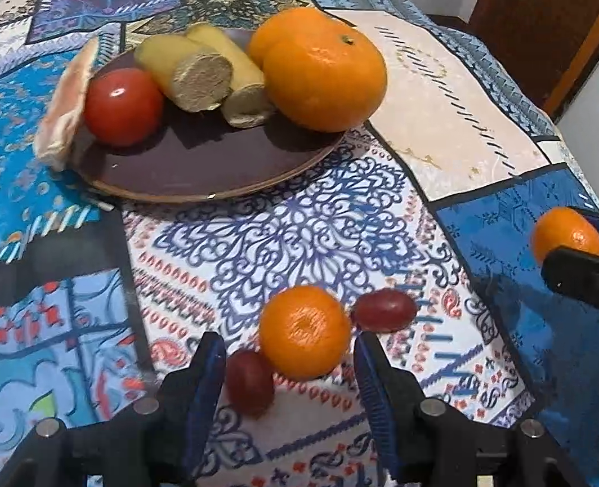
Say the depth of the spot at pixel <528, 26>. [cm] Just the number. 127.5
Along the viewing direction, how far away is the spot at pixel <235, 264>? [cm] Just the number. 16.2
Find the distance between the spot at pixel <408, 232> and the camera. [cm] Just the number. 18.4
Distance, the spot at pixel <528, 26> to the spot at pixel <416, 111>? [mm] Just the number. 1868
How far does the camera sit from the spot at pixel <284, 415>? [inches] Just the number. 5.1
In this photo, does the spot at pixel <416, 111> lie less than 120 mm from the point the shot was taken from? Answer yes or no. No.
